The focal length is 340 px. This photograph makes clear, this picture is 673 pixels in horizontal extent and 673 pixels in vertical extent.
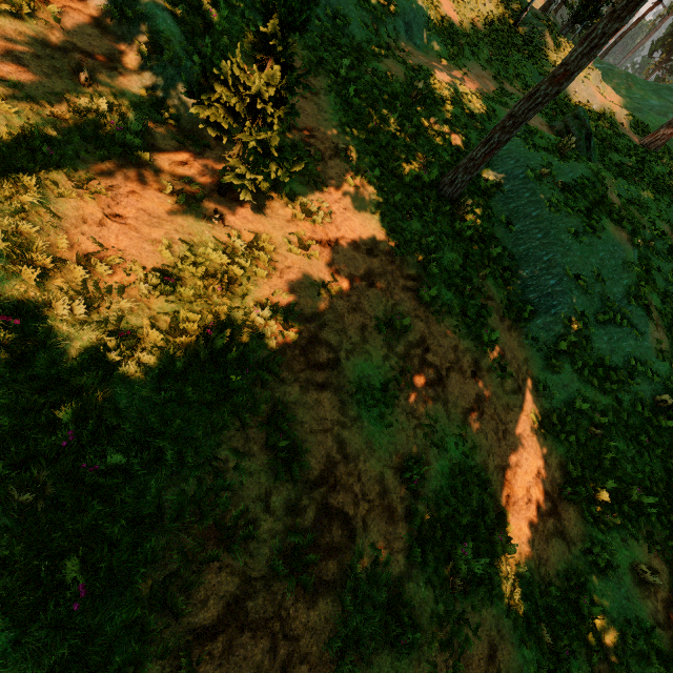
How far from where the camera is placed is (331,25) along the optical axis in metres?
12.4

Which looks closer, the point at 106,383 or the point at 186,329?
the point at 106,383

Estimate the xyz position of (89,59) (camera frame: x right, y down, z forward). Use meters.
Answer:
(-4.60, -5.17, 6.27)

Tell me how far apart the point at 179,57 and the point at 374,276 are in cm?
616

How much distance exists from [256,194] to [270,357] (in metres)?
3.89

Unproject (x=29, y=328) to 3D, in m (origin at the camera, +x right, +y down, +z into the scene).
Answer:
(-3.82, -0.10, 4.19)

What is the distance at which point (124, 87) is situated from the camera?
21.3 ft

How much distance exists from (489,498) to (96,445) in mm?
7389

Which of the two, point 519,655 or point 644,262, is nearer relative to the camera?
point 519,655

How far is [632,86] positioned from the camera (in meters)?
34.9

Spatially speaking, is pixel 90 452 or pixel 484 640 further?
pixel 484 640

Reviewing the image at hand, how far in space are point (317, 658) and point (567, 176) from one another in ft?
53.9

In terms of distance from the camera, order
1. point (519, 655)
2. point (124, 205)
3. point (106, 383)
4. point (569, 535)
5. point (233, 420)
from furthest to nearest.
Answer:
1. point (569, 535)
2. point (519, 655)
3. point (124, 205)
4. point (233, 420)
5. point (106, 383)

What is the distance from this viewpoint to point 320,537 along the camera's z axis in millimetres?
5094

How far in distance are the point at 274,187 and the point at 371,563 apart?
769 centimetres

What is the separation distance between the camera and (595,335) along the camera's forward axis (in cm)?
1115

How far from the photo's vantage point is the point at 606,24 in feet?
25.2

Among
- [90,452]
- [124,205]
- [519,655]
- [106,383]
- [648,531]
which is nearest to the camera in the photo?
[90,452]

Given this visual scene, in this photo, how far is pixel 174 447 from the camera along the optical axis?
14.3 ft

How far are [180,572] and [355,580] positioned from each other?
259 centimetres

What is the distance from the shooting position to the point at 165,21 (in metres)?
7.06

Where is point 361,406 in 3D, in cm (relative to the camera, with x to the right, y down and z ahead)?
(48, 135, 648)

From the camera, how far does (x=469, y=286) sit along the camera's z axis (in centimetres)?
997
